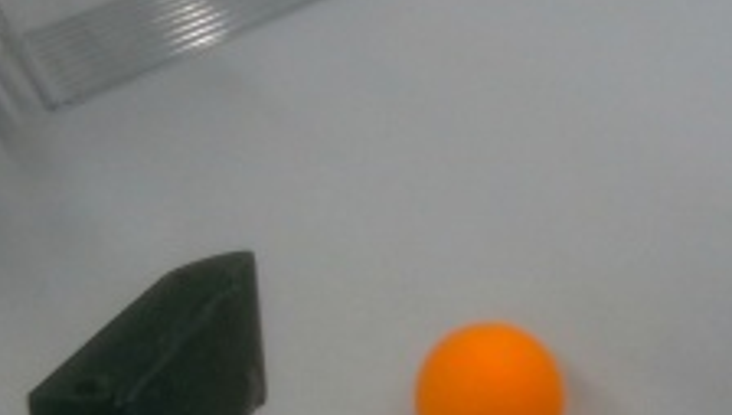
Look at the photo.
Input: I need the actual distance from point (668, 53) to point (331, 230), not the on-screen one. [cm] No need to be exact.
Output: approximately 19 cm
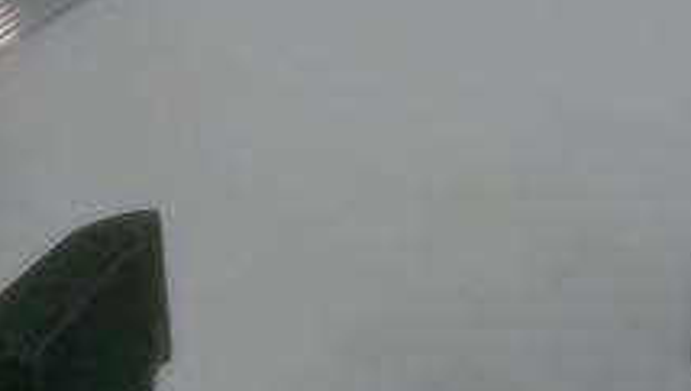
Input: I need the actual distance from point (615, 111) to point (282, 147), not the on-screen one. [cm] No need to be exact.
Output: approximately 14 cm
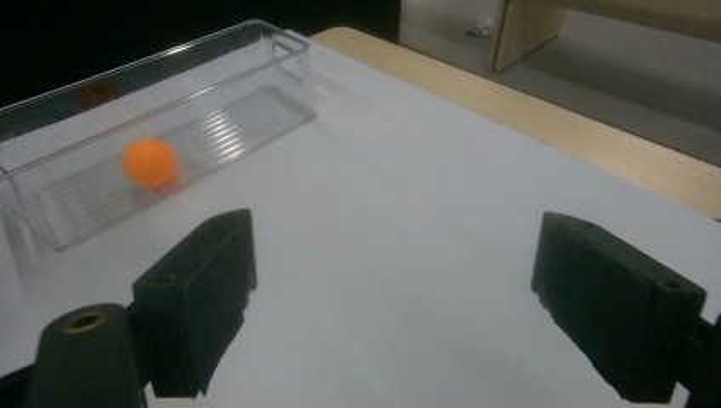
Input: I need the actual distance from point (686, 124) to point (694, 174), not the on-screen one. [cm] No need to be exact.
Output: approximately 145 cm
